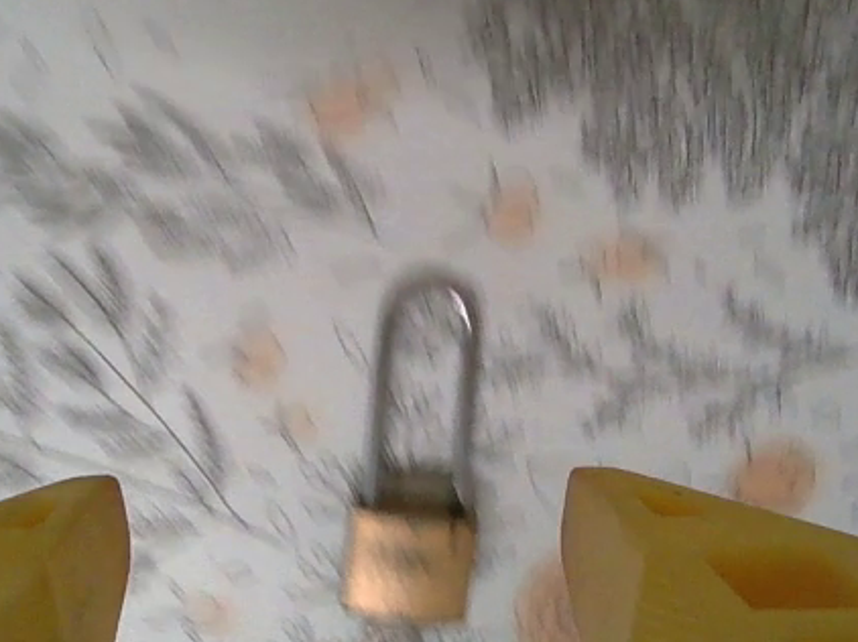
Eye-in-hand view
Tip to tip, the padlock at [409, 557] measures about 8.3 cm.
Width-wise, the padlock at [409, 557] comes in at 2.6 cm.
